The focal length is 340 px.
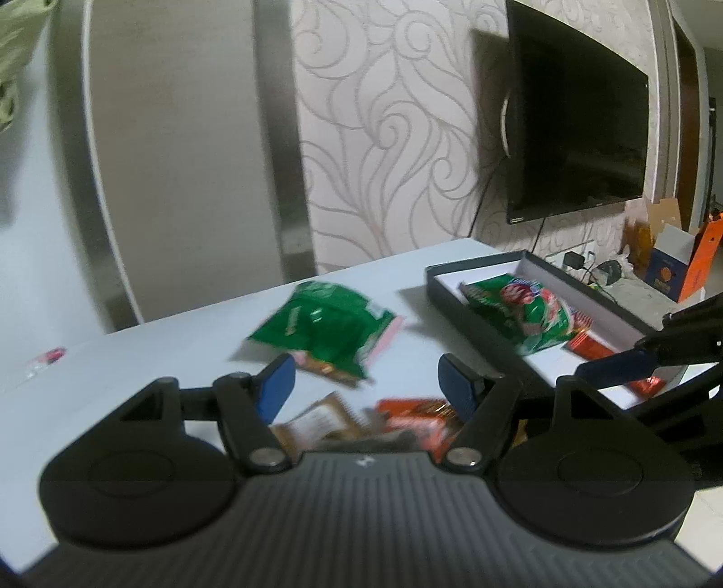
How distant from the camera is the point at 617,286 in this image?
107.7cm

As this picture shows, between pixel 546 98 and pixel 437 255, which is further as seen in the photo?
pixel 546 98

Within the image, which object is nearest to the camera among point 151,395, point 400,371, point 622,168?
point 151,395

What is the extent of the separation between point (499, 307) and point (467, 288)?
3.7 cm

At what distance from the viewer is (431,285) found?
405 millimetres

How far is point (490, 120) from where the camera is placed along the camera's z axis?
2.241 feet

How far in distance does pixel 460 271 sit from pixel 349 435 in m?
0.280

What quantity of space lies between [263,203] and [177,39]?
0.310 meters

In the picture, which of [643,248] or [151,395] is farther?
[643,248]

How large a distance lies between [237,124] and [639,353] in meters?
0.535

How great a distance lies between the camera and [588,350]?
0.291 meters

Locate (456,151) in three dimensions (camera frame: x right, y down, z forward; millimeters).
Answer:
(196, -275, 678)

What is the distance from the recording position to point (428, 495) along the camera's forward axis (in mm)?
48

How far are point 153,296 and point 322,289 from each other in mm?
344

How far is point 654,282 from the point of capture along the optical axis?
104.0 cm

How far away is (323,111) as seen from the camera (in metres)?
0.535

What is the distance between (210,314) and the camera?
0.425 metres

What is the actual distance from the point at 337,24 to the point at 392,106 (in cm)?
19.5

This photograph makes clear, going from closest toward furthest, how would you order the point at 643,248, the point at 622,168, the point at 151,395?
the point at 151,395, the point at 622,168, the point at 643,248

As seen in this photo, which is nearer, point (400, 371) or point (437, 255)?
point (400, 371)

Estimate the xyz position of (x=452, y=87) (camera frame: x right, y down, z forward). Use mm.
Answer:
(182, -404, 613)

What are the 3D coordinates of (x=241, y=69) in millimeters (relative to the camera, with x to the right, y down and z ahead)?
(-187, -313, 407)

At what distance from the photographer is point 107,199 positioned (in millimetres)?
391
